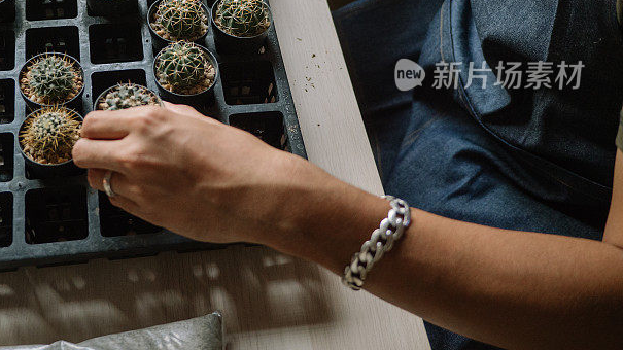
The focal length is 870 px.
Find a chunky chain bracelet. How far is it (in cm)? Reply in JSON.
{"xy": [378, 243], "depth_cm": 62.7}
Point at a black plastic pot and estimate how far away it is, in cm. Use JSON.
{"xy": [52, 169], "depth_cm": 67.3}
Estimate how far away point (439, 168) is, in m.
0.840
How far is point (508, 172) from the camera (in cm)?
80.9
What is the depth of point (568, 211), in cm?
79.3
